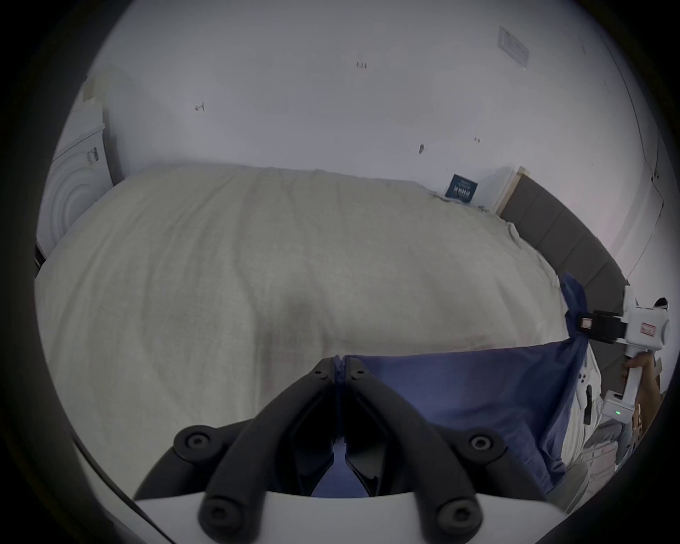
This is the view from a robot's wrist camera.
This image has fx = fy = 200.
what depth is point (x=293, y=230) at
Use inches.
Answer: ~16.4 in
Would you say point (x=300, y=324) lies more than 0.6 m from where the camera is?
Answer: No
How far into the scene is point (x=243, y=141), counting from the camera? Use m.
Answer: ~0.660 m
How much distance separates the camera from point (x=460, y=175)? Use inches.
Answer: ~32.2 in
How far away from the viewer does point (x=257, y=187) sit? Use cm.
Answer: ~53.5 cm
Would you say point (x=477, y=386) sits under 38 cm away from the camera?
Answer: Yes
